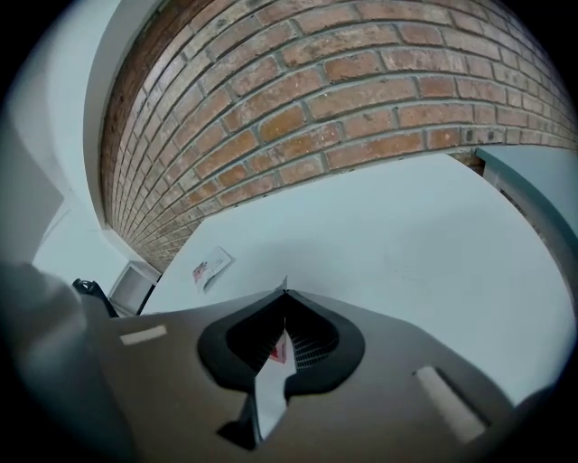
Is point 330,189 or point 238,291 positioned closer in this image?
point 238,291

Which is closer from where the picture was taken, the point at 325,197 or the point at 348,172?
the point at 325,197

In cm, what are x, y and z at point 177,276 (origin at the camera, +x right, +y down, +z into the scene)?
(-28.3, 12.7, 27.9)

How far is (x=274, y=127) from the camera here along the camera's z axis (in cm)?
25.7

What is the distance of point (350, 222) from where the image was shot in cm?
19.0

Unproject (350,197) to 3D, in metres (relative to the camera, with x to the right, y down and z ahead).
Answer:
(0.113, -0.052, 0.229)

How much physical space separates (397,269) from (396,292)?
0.082 ft

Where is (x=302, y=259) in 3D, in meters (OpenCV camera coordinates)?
(0.019, 0.044, 0.179)

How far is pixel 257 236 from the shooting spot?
0.26 m

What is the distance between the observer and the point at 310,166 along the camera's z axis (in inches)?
12.09

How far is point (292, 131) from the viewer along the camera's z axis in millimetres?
259

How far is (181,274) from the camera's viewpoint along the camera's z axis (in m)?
0.28

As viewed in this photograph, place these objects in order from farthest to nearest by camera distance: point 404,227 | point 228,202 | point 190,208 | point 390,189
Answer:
point 190,208
point 228,202
point 390,189
point 404,227

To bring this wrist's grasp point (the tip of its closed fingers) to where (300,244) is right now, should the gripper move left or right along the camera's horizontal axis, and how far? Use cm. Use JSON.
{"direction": "right", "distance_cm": 2.5}

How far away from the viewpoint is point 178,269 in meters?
0.30

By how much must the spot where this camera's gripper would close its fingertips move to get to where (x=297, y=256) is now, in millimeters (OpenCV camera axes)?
(20, -12, 79)

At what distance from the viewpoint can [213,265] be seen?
0.23 meters

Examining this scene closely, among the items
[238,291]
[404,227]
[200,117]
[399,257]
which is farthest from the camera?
[200,117]

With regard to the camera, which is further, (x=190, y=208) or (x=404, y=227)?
(x=190, y=208)

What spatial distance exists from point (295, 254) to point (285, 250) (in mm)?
20

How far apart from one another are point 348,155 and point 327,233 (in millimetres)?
203

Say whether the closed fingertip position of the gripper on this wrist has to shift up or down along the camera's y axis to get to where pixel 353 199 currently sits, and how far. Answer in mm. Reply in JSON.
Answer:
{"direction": "up", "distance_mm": 101}

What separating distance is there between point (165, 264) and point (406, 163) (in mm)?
2110

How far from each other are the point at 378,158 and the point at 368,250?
0.24 m

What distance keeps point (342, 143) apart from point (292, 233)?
224 millimetres

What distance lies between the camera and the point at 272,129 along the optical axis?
262 millimetres

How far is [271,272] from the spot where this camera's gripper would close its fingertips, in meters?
0.08
